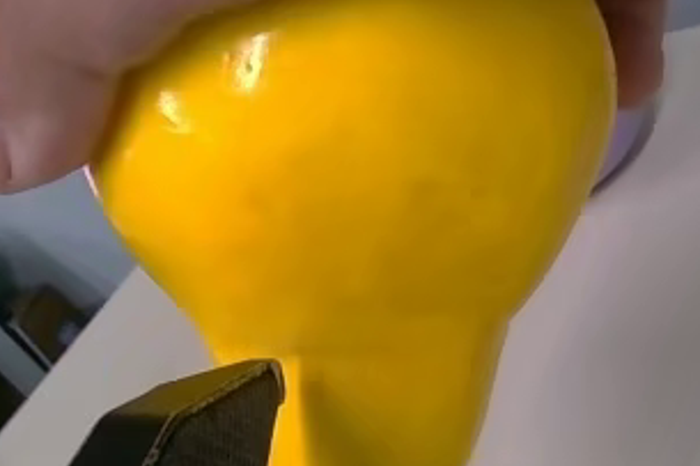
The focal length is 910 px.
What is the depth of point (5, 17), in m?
0.085
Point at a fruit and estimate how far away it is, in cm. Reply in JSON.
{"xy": [368, 210], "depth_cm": 9.3}
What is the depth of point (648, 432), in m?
0.347
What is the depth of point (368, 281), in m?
0.100
